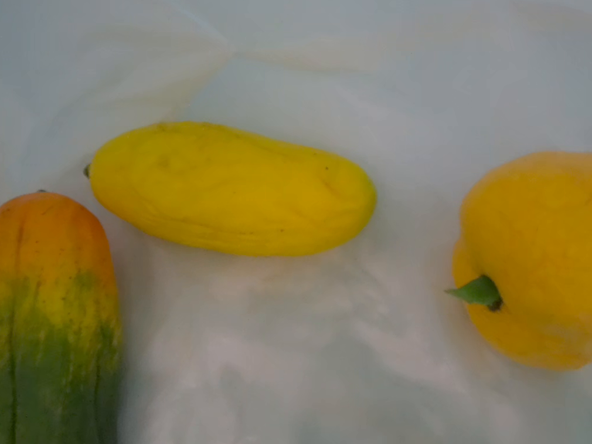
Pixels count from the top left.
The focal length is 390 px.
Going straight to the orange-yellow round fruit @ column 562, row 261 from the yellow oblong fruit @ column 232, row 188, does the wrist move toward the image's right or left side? right
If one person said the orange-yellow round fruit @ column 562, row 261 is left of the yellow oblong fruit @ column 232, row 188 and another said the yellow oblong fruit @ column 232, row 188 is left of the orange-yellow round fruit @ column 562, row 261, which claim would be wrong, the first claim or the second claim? the first claim
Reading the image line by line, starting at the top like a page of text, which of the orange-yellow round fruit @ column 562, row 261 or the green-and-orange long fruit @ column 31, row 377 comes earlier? the orange-yellow round fruit
